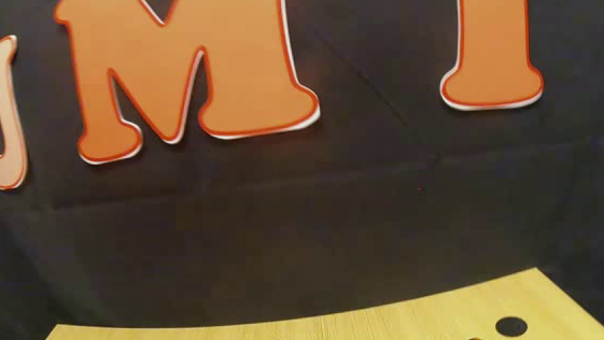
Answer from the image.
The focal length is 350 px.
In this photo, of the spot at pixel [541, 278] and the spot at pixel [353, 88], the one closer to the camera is the spot at pixel [353, 88].
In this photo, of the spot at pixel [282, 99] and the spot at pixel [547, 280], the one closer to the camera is the spot at pixel [282, 99].
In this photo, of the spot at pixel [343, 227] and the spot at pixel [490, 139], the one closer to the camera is the spot at pixel [490, 139].
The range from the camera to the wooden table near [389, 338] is 19.1 in.
